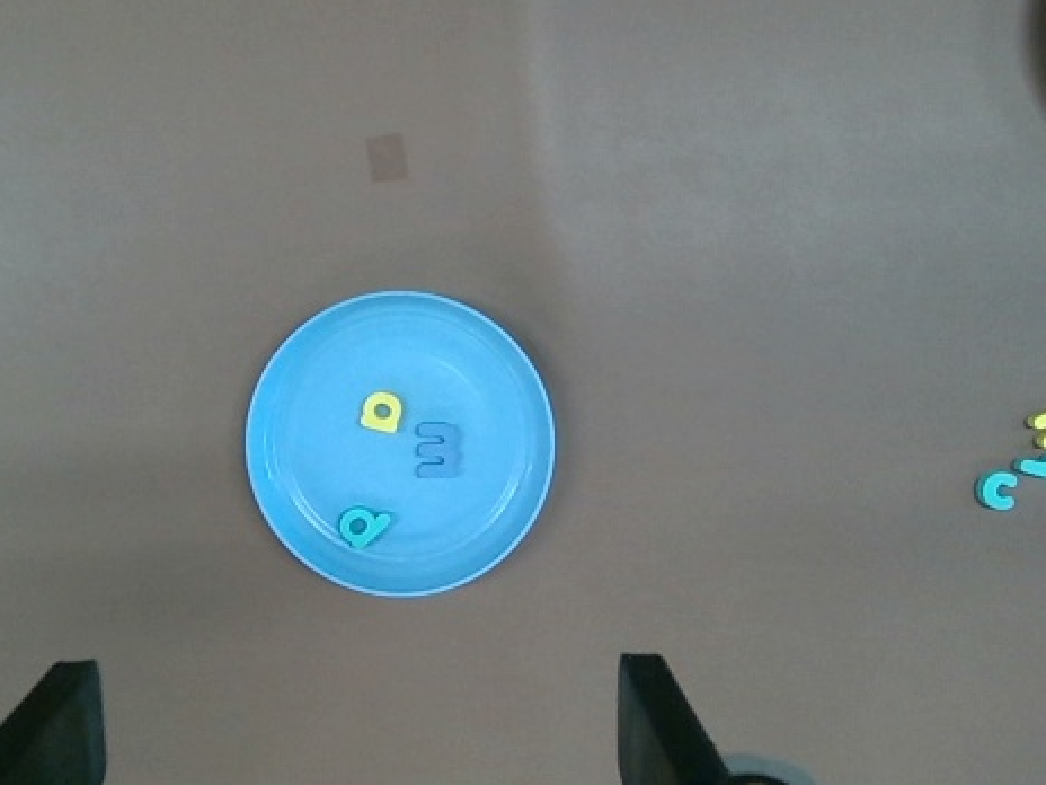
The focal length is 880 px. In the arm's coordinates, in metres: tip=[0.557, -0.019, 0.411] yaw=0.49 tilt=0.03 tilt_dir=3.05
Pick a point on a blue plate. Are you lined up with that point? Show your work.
Blue plate: at (400, 418)
Going straight down, the gripper lands at: (423, 394)
Error right in the picture ≈ -0.015 m
Error up in the picture ≈ -0.016 m
Picture right, in the arm's axes = (cos(yaw), sin(yaw)) = (cos(0.49), sin(0.49)) = (0.882, 0.471)
Picture up, in the arm's axes = (-sin(yaw), cos(yaw)) = (-0.471, 0.882)
Move = error right × picture right + error up × picture up = -0.015 × (0.882, 0.471) + (-0.016) × (-0.471, 0.882) = (-0.006, -0.021) m
New position = tip + move = (0.557, -0.019) + (-0.006, -0.021) = (0.551, -0.040) m
Length of the move = √((-0.006)² + (-0.021)²) = 0.022 m
Lined up (within 0.02 m)? 0.022 ≥ 0.02, so no
